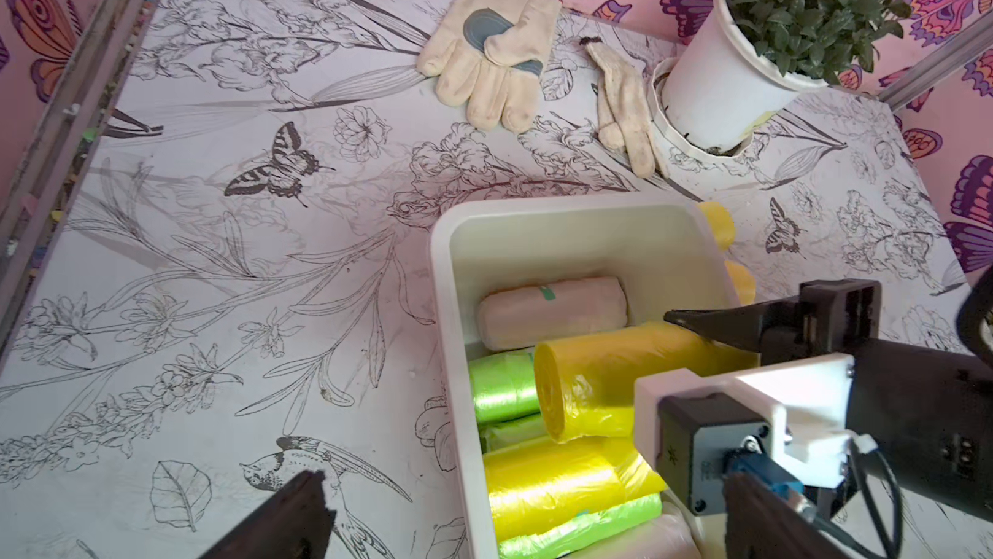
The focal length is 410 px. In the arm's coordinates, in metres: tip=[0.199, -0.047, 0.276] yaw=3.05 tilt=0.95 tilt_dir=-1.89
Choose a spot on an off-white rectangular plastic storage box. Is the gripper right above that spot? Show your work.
Off-white rectangular plastic storage box: pixel (504, 244)
Spot straight below the gripper: (426, 480)
Error right in the image ~ 0.032 m
Error up in the image ~ 0.146 m
Image right, in the arm's axes = (cos(yaw), sin(yaw)) = (cos(3.05), sin(3.05)) = (-0.996, 0.091)
Image up, in the arm's axes = (-sin(yaw), cos(yaw)) = (-0.091, -0.996)
Move = error right * image right + error up * image up = 0.032 * (-0.996, 0.091) + 0.146 * (-0.091, -0.996) = (-0.045, -0.143) m
Target = tip + move = (0.199, -0.047) + (-0.045, -0.143) = (0.154, -0.190) m
Distance to move = sqrt((-0.045)**2 + (-0.143)**2) = 0.150 m
Lined up (within 0.02 m)? 0.150 >= 0.02, so no
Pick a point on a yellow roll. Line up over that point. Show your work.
Yellow roll: pixel (590, 369)
Spot straight below the gripper: (426, 480)
Error right in the image ~ 0.069 m
Error up in the image ~ 0.053 m
Image right, in the arm's axes = (cos(yaw), sin(yaw)) = (cos(3.05), sin(3.05)) = (-0.996, 0.091)
Image up, in the arm's axes = (-sin(yaw), cos(yaw)) = (-0.091, -0.996)
Move = error right * image right + error up * image up = 0.069 * (-0.996, 0.091) + 0.053 * (-0.091, -0.996) = (-0.074, -0.047) m
Target = tip + move = (0.199, -0.047) + (-0.074, -0.047) = (0.125, -0.094) m
Distance to move = sqrt((-0.074)**2 + (-0.047)**2) = 0.088 m
Lined up already (within 0.02 m)? 0.088 >= 0.02, so no
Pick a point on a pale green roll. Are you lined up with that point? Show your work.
Pale green roll: pixel (508, 433)
Spot straight below the gripper: (426, 480)
Error right in the image ~ 0.053 m
Error up in the image ~ 0.030 m
Image right, in the arm's axes = (cos(yaw), sin(yaw)) = (cos(3.05), sin(3.05)) = (-0.996, 0.091)
Image up, in the arm's axes = (-sin(yaw), cos(yaw)) = (-0.091, -0.996)
Move = error right * image right + error up * image up = 0.053 * (-0.996, 0.091) + 0.030 * (-0.091, -0.996) = (-0.056, -0.025) m
Target = tip + move = (0.199, -0.047) + (-0.056, -0.025) = (0.143, -0.072) m
Distance to move = sqrt((-0.056)**2 + (-0.025)**2) = 0.061 m
Lined up (within 0.02 m)? 0.061 >= 0.02, so no
